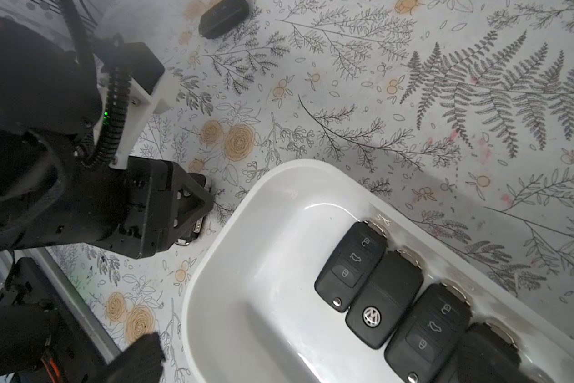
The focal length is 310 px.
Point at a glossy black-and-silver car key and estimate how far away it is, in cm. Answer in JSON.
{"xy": [432, 327], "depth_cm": 20.7}
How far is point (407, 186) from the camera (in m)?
0.254
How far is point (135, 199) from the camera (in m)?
0.220
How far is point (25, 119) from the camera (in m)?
0.119
